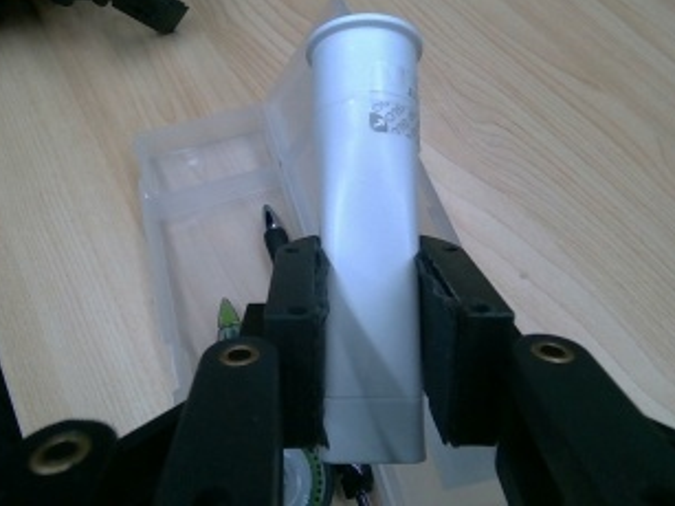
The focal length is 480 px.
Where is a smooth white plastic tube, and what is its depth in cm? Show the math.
Pixel: (363, 47)
Endpoints: (364, 14), (367, 460)
Size in the image = sqrt((367 - 364)^2 + (460 - 14)^2) = 446 px
Real size: about 9.0 cm
Depth = focal length * real size / size in the image = 480 * 9.0 / 446 = 9.7 cm
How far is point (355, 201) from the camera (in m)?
0.095
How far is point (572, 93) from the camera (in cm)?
28.5
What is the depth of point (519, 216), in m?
0.249
